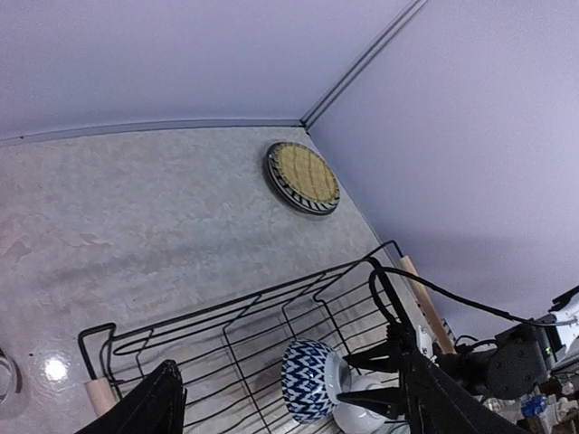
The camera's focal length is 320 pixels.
Relative to the white bowl at 355,419, is the gripper positioned on the left or the right in this image?
(A) right
(B) left
Answer: B
would moving the gripper left put more distance between it and the blue-patterned bowl at 314,372?
(A) No
(B) Yes
Answer: B
Should the gripper be moved down or up in the picture so that it moves toward the white bowl at 355,419?
(A) down
(B) up
Answer: A
